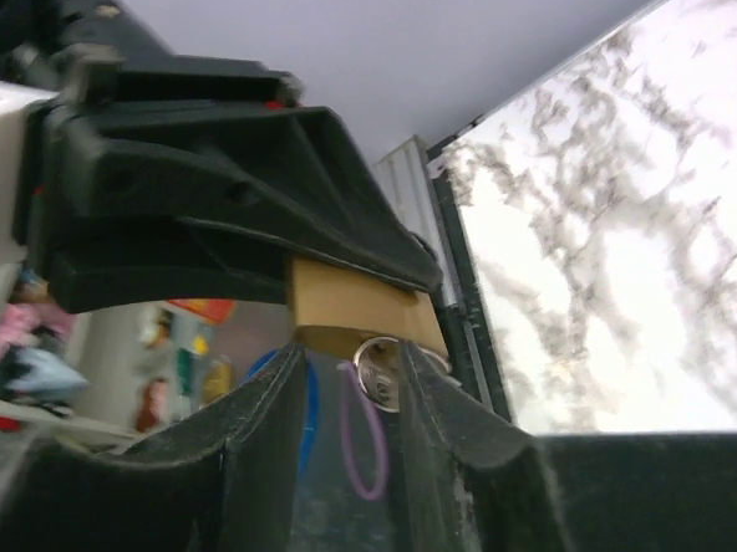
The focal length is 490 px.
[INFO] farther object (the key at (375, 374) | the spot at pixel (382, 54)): spot at pixel (382, 54)
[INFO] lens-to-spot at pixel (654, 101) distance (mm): 472
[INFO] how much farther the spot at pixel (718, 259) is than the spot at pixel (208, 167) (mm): 248
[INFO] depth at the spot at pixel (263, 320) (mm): 753
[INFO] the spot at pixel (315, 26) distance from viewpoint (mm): 553
